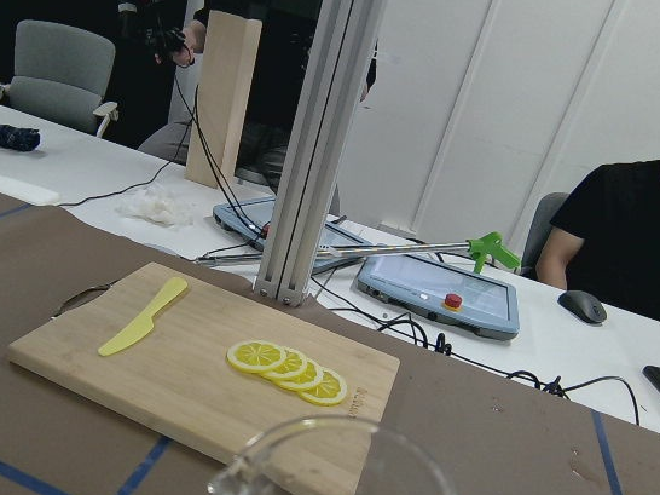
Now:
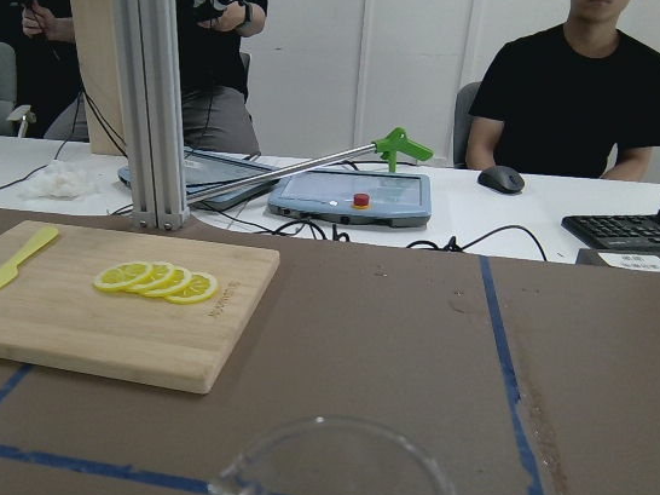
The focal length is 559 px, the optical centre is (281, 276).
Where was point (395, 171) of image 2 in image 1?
[481, 272]
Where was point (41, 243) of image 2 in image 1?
[172, 295]
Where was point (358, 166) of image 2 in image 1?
[443, 257]
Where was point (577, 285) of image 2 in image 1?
out of view
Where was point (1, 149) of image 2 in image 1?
[98, 153]
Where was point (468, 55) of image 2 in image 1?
[550, 157]
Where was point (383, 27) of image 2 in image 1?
[474, 112]
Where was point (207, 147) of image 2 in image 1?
hidden
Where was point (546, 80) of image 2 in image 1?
[637, 212]
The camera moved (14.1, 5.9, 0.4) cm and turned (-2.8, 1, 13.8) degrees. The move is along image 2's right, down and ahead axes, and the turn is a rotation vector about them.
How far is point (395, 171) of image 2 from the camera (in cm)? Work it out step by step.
Same point in image 1: (481, 272)
Lens distortion: small
Without the rotation = (481, 272) rotated by (2.8, -1, -13.8) degrees = (461, 199)
Parallax in x = 461 - 395 = 66 px
Pixels from centre = 461 - 281 = 180 px
Depth = (focal length * move right - pixels from centre * move ahead) / parallax = (559 * 14.1 - 180 * 0.4) / 66 = (7881.9 - 72) / 66 = 7809.9 / 66 = 118.3 cm
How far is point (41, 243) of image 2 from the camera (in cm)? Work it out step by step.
Same point in image 1: (172, 295)
Lens distortion: small
Without the rotation = (172, 295) rotated by (2.8, -1, -13.8) degrees = (167, 295)
Parallax in x = 167 - 41 = 126 px
Pixels from centre = 167 - 281 = -114 px
Depth = (focal length * move right - pixels from centre * move ahead) / parallax = (559 * 14.1 - (-114) * 0.4) / 126 = (7881.9 - (-45.6)) / 126 = 7927.5 / 126 = 62.9 cm
